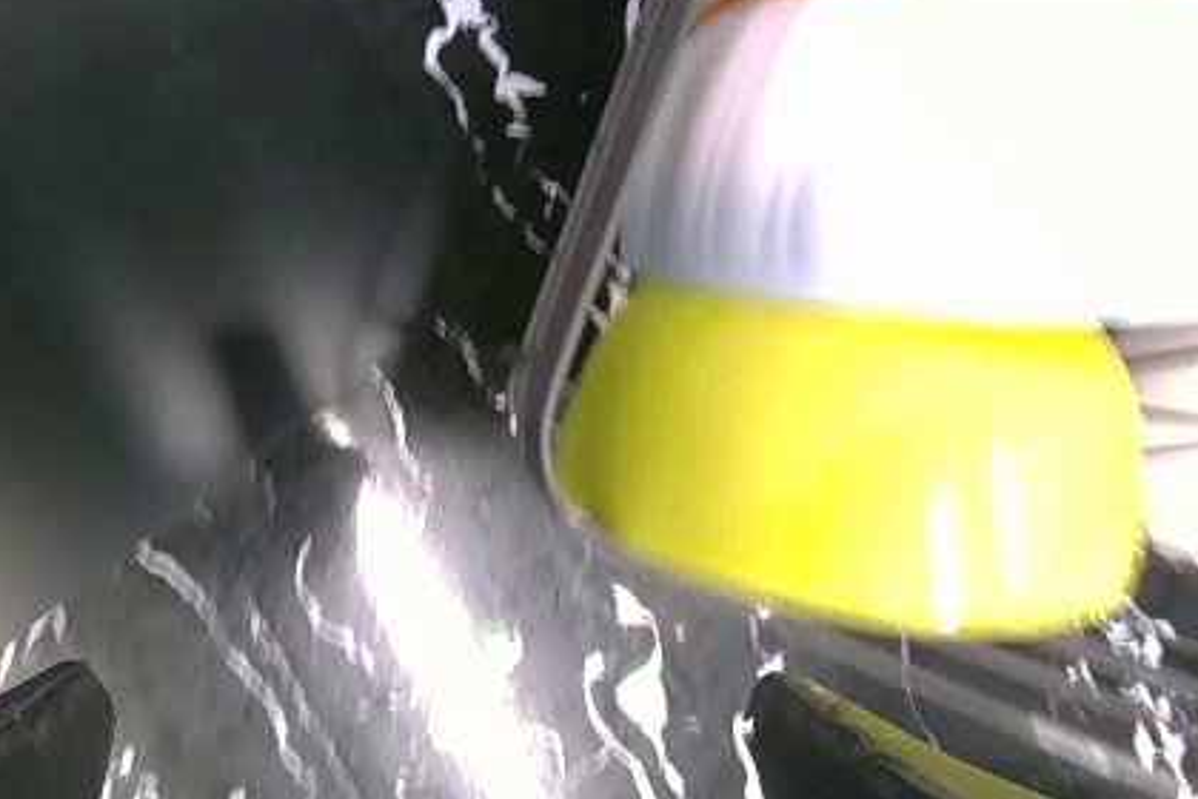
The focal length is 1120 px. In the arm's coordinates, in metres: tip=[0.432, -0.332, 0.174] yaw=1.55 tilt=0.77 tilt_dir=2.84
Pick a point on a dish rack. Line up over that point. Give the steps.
Dish rack: at (1196, 720)
Where the gripper would land: (287, 533)
Error right in the image ~ 0.318 m
Error up in the image ~ -0.073 m
Image right, in the arm's axes = (cos(yaw), sin(yaw)) = (cos(1.55), sin(1.55)) = (0.021, 1.000)
Image up, in the arm's axes = (-sin(yaw), cos(yaw)) = (-1.000, 0.021)
Move = error right * image right + error up * image up = 0.318 * (0.021, 1.000) + (-0.073) * (-1.000, 0.021) = (0.080, 0.316) m
Goal = tip + move = (0.432, -0.332) + (0.080, 0.316) = (0.512, -0.016) m
Length of the move = sqrt(0.080**2 + 0.316**2) = 0.326 m
Lined up before moving (within 0.02 m)? 0.326 >= 0.02, so no
